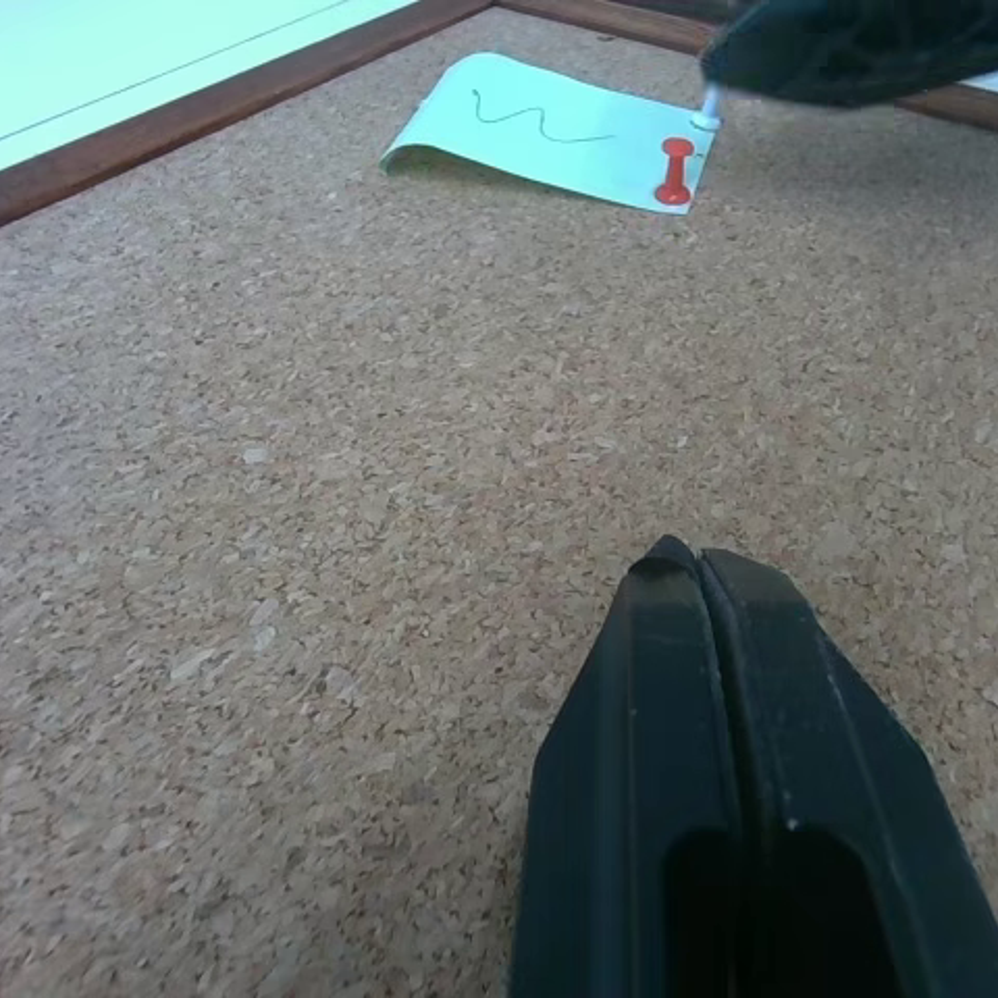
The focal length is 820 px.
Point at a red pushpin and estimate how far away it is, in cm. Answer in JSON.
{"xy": [672, 192], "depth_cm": 17.9}
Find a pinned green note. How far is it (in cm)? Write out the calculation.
Pixel: (500, 113)
Endpoints: (418, 109), (708, 153)
Apparent span = √((708 − 418)² + (153 − 109)²) = 293 px
Real span ≈ 6.9 cm
Depth = focal length × real span ÷ apparent span = 820 × 6.9 ÷ 293 = 19.3 cm
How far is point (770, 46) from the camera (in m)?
0.162
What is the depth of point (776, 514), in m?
0.119
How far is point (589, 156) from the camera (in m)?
0.187
